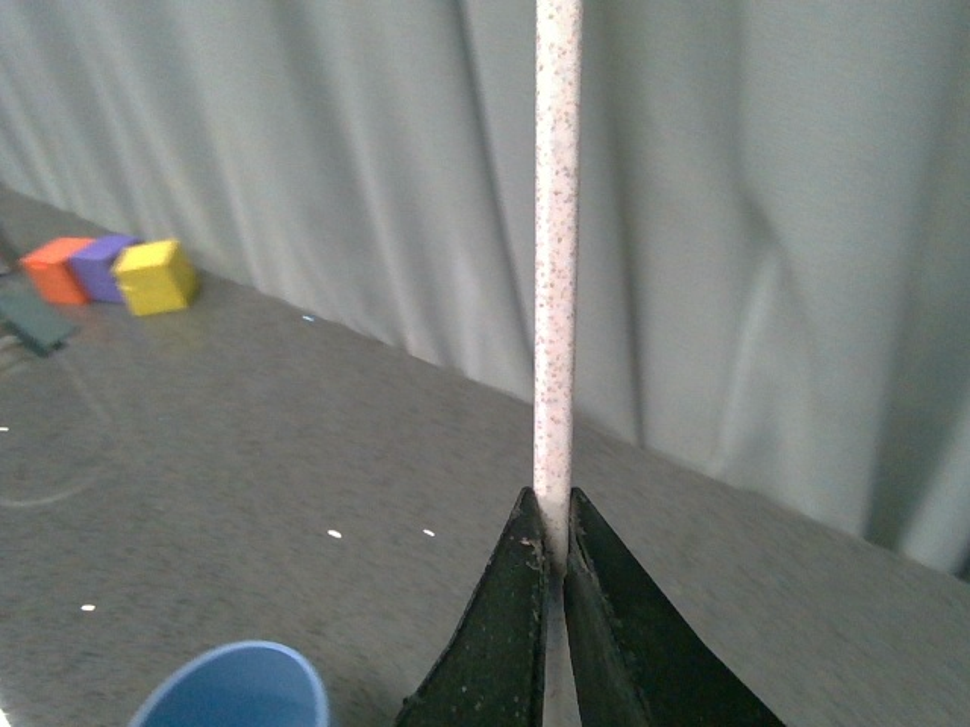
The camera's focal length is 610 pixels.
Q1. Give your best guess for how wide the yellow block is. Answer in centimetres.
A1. 8.1 cm

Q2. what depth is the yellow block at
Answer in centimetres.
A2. 66.7 cm

